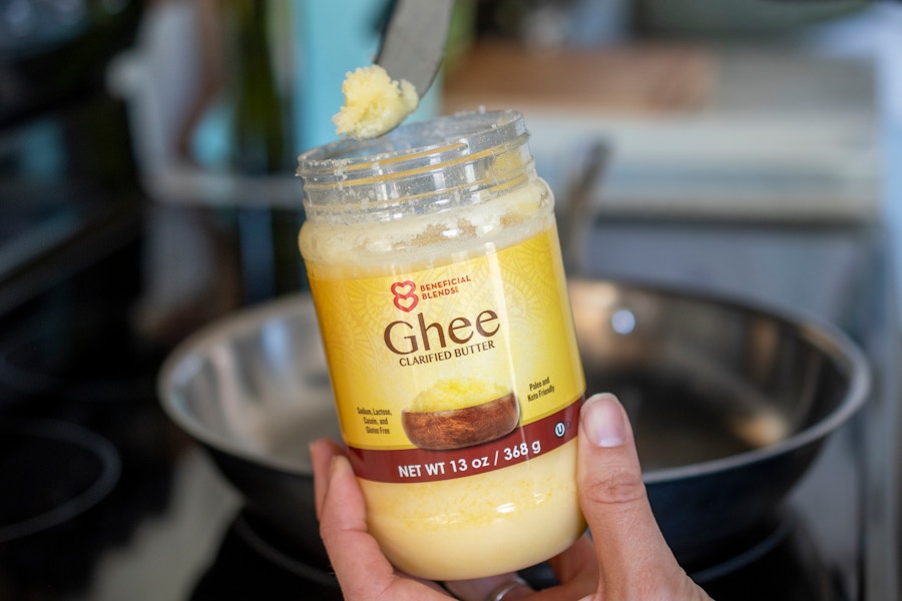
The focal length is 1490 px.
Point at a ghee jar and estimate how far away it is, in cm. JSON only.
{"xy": [450, 340], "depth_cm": 41.8}
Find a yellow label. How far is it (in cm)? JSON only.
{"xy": [450, 343], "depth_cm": 41.8}
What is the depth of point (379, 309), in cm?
42.1
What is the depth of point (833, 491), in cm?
59.3
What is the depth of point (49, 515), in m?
0.59
